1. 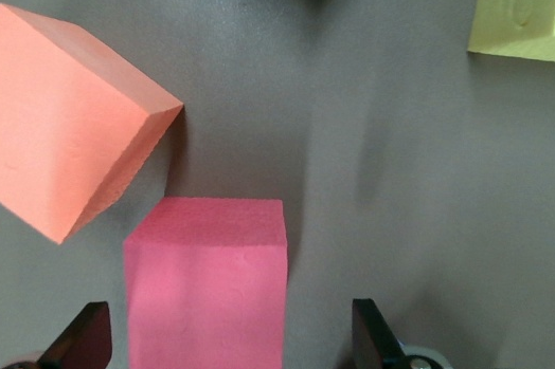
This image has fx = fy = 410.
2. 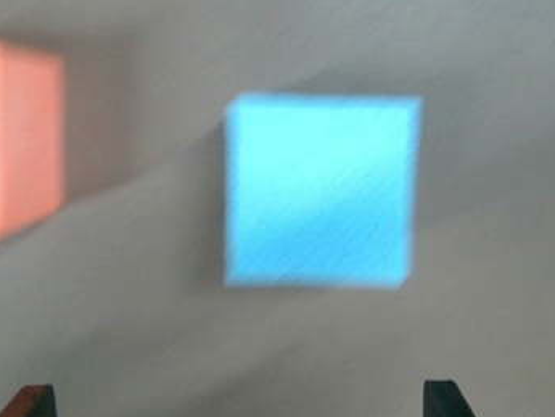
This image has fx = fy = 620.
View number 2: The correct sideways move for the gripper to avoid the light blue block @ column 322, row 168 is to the left.
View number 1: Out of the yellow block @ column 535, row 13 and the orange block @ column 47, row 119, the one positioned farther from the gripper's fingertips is the yellow block.
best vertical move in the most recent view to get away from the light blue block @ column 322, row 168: down
